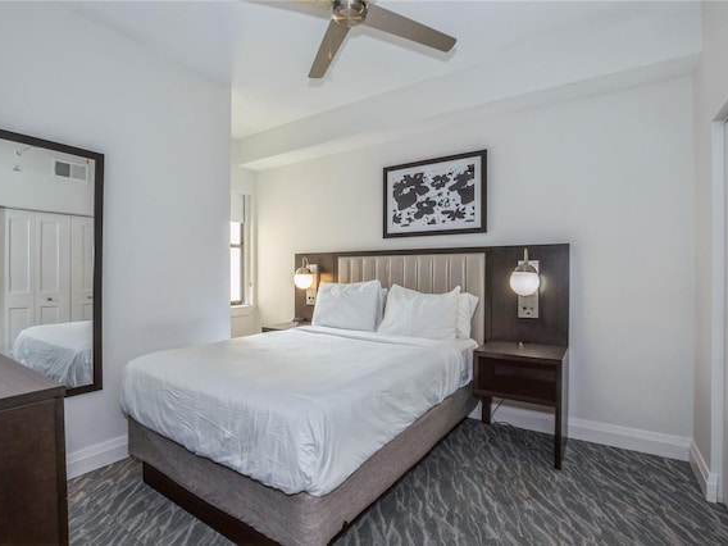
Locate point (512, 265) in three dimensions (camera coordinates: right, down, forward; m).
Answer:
(1.23, -0.06, 3.23)

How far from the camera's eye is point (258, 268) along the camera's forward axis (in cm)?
524

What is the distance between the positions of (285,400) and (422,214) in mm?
2537

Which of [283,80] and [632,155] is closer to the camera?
[632,155]

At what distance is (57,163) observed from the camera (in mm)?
2513

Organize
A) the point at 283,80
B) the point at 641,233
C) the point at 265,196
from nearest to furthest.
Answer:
the point at 641,233
the point at 283,80
the point at 265,196

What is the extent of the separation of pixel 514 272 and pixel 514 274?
2.4 inches

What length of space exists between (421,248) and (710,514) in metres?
2.68

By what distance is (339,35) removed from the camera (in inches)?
81.6

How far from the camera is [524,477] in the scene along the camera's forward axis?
2.46 metres

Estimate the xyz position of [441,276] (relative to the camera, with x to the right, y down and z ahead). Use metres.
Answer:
(0.72, 0.03, 3.58)

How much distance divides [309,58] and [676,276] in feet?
10.3

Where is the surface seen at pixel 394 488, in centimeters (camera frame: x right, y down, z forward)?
(18, 130, 234)

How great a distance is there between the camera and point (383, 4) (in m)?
2.52

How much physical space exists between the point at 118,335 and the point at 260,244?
8.34ft

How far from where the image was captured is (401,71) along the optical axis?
10.7 feet

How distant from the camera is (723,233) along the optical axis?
2.16 m

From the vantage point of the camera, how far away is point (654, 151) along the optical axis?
2749mm

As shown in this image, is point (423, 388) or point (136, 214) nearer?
point (423, 388)

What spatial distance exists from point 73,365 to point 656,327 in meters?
4.00

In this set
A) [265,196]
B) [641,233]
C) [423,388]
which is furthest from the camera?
[265,196]

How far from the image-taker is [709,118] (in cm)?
226

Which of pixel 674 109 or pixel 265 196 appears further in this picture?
pixel 265 196
